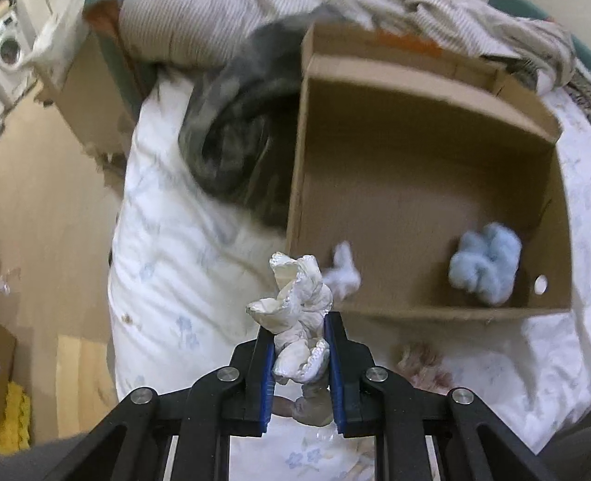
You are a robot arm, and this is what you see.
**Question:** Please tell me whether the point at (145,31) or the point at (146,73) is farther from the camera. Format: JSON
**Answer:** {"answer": "point at (146,73)"}

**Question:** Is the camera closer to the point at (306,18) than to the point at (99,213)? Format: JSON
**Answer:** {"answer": true}

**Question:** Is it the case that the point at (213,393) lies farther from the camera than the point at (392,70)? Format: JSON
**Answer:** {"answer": false}

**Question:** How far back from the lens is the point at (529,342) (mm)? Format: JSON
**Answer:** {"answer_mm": 227}

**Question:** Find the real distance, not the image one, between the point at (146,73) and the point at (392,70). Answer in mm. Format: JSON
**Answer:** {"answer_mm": 421}

